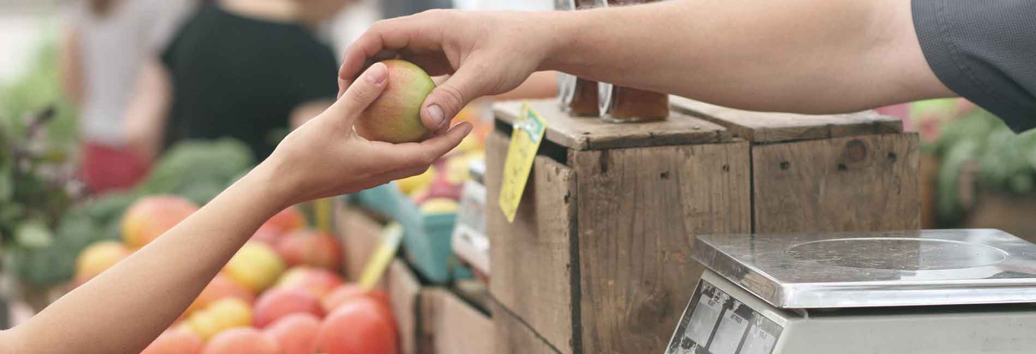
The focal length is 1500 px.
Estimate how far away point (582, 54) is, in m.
1.306
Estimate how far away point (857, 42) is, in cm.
131.4
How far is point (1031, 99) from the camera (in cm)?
128.6
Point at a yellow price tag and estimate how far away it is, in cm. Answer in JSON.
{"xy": [520, 158], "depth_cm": 140.3}
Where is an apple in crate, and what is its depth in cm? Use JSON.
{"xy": [285, 305], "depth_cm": 186.5}
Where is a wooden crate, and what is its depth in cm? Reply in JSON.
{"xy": [825, 169], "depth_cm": 134.5}
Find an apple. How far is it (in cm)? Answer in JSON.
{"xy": [398, 105], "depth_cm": 125.9}
